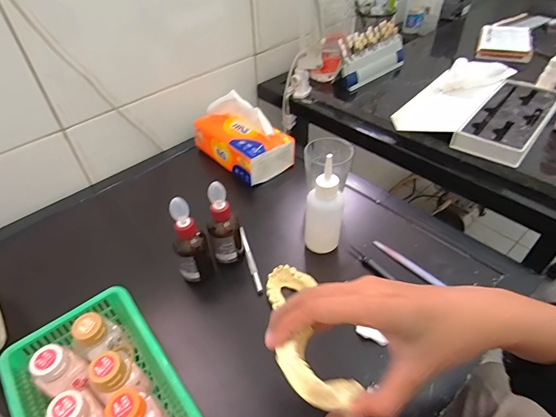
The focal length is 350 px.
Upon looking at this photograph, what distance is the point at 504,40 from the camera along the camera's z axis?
79.4cm

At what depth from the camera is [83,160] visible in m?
0.589

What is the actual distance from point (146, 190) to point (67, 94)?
0.704ft

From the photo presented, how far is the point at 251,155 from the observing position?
1.848 feet

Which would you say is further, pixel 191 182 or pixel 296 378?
pixel 191 182

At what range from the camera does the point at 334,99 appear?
26.50 inches

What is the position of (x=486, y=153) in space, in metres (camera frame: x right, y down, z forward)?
(0.292, -0.077, 0.518)

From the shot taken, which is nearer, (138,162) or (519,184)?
(519,184)

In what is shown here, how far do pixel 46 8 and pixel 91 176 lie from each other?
1.075 feet

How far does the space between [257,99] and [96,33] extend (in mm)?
348

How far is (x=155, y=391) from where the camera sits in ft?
1.163

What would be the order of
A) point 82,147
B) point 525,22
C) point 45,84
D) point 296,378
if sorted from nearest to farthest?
1. point 296,378
2. point 45,84
3. point 82,147
4. point 525,22

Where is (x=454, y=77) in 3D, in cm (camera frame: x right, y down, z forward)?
(29.6, -22.0, 62.1)

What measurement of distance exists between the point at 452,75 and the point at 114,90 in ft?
2.172

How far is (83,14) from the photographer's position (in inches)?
26.24

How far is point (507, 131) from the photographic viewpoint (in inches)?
21.14

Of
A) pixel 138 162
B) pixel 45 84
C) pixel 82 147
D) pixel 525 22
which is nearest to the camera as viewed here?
pixel 45 84

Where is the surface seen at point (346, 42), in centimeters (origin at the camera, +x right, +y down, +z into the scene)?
(12.2, -30.1, 65.6)

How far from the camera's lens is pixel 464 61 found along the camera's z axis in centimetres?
60.6

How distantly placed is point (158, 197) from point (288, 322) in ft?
1.637

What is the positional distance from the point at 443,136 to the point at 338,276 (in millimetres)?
264

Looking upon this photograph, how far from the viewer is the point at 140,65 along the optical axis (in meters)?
0.750
